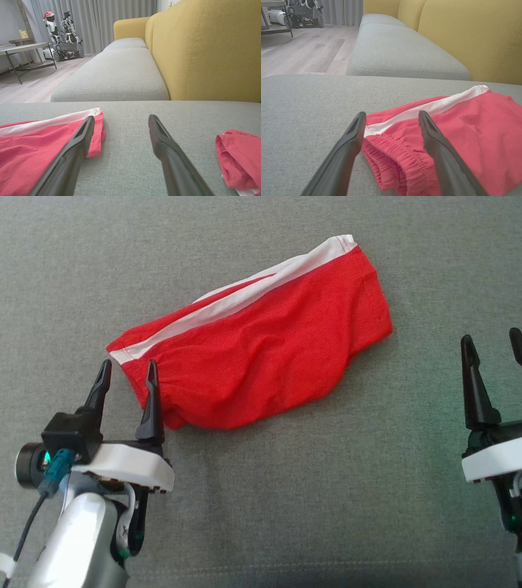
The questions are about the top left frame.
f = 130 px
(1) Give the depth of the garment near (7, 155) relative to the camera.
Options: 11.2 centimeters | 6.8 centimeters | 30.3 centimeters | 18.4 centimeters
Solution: 18.4 centimeters
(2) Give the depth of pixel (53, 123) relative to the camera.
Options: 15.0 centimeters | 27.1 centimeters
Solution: 27.1 centimeters
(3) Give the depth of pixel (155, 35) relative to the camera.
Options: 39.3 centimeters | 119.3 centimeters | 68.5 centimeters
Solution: 119.3 centimeters
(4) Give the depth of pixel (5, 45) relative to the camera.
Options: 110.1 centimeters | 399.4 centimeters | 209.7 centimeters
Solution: 209.7 centimeters
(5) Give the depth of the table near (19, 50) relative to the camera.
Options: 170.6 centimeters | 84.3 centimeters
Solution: 170.6 centimeters
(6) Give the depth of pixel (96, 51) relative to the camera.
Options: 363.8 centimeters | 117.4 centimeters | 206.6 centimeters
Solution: 363.8 centimeters
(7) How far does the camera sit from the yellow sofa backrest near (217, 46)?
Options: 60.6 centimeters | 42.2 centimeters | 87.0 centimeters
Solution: 42.2 centimeters
